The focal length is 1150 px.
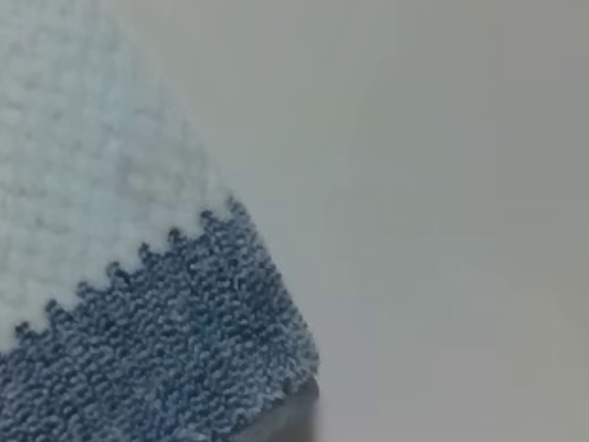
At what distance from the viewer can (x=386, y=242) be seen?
32.5 cm

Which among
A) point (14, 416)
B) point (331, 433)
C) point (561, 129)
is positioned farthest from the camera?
point (561, 129)

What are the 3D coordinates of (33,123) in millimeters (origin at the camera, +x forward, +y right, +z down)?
(263, -60, -22)

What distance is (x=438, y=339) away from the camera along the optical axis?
32.5cm

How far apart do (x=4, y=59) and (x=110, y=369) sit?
2.96 inches

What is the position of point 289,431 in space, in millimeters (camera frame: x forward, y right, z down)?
(303, -1, 55)

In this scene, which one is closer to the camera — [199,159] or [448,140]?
[199,159]

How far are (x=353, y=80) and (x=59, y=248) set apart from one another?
0.367 ft

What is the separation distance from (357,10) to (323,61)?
0.02m

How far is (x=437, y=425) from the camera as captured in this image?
0.32 m

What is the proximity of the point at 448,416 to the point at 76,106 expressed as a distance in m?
0.13

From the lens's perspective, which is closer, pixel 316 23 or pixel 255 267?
pixel 255 267

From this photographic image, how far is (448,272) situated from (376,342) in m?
0.03

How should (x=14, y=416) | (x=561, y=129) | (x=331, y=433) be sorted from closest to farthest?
(x=14, y=416)
(x=331, y=433)
(x=561, y=129)

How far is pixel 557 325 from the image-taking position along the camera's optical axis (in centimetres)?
34.0

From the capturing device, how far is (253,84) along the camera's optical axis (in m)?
0.32

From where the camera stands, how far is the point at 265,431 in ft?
0.90

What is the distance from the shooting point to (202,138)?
1.023 ft

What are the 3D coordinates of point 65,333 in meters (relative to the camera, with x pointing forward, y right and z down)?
(0.258, -0.051, 0.025)

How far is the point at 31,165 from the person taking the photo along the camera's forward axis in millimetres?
262

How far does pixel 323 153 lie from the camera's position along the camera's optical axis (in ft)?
1.06

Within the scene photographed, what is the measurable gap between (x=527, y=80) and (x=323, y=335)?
0.11 metres
